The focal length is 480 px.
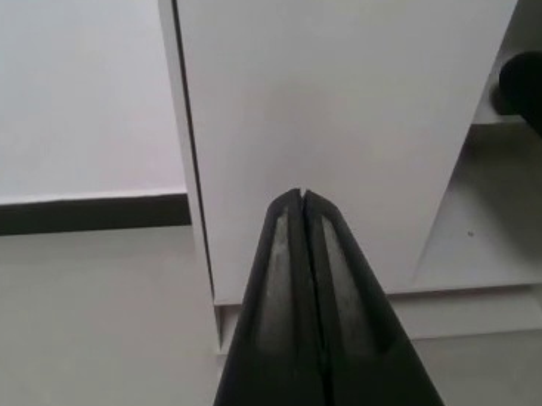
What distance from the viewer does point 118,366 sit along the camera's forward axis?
0.591 meters

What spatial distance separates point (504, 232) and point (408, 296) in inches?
5.94

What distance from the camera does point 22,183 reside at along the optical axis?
66.2 cm

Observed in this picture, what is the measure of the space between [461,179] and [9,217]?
0.635 meters

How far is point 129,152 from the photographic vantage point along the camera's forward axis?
0.646m

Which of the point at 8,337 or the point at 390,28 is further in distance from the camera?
the point at 8,337

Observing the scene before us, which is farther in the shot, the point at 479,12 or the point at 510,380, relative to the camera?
the point at 510,380

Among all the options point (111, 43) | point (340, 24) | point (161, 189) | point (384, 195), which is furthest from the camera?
point (161, 189)

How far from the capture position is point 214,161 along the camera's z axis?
0.373 m

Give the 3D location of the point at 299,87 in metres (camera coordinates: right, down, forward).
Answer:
(0.019, -0.079, 0.337)

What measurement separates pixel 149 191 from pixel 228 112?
37.6 centimetres

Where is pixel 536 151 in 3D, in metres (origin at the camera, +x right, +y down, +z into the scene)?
(0.350, -0.068, 0.639)

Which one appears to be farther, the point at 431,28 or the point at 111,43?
the point at 111,43

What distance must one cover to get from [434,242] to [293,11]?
367 mm

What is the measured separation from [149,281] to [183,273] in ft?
0.159

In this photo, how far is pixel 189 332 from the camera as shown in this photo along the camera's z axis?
2.042ft

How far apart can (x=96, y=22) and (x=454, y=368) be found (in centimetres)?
59.6

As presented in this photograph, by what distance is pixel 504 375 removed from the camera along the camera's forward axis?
60.4 cm

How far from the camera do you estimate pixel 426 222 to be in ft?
1.477

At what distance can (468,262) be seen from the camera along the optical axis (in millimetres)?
561

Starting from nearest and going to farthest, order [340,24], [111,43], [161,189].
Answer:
[340,24] < [111,43] < [161,189]

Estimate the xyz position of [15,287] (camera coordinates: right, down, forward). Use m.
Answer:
(-0.359, 0.118, 0.658)

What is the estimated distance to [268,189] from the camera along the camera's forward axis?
39.9 centimetres
